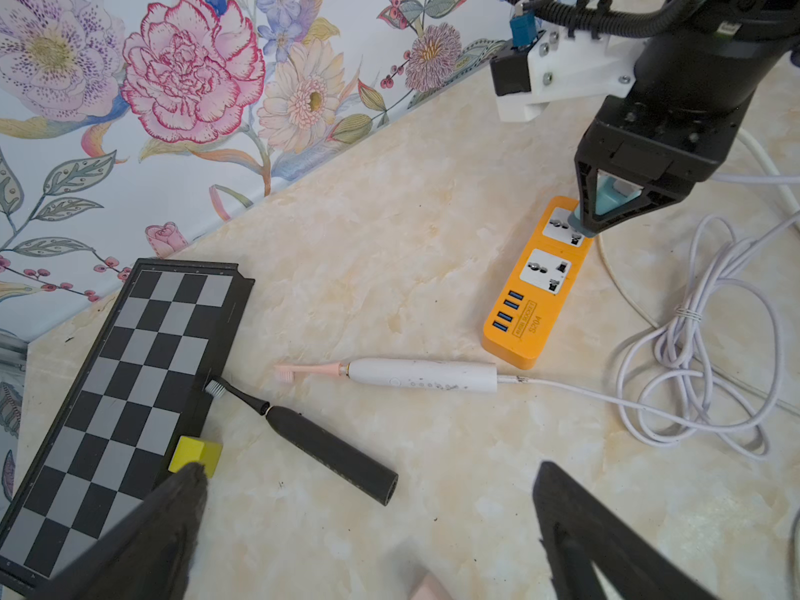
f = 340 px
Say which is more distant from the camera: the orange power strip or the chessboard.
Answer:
chessboard
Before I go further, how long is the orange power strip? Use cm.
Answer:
13.0
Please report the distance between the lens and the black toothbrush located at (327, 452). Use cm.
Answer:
29.1
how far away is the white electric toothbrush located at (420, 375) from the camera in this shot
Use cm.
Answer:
30.2
